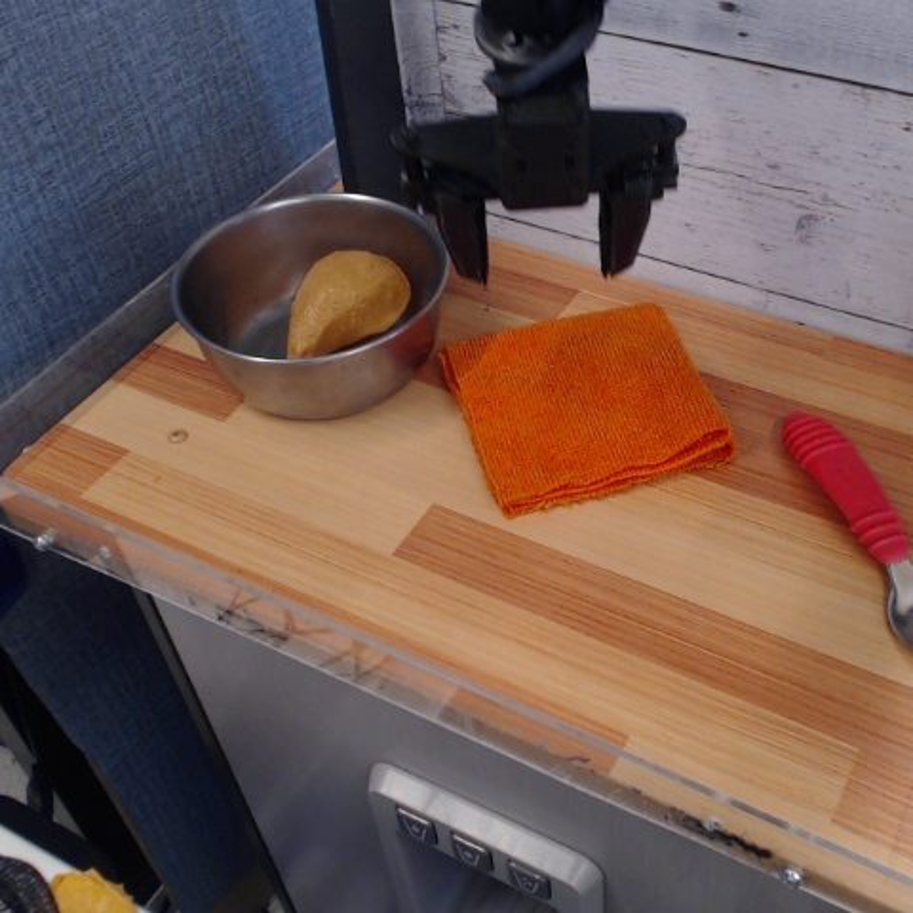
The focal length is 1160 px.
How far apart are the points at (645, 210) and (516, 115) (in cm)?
8.2
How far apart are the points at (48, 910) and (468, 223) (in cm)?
26.5
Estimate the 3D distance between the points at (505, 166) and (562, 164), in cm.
1.9
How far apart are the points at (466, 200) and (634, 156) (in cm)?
6.3
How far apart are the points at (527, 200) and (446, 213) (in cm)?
4.4
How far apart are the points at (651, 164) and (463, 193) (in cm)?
7.0
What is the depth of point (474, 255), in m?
0.443
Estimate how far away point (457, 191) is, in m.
0.417
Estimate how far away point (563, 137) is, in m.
0.371
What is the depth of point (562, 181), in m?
0.386
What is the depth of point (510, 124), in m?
0.365
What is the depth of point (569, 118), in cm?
36.4
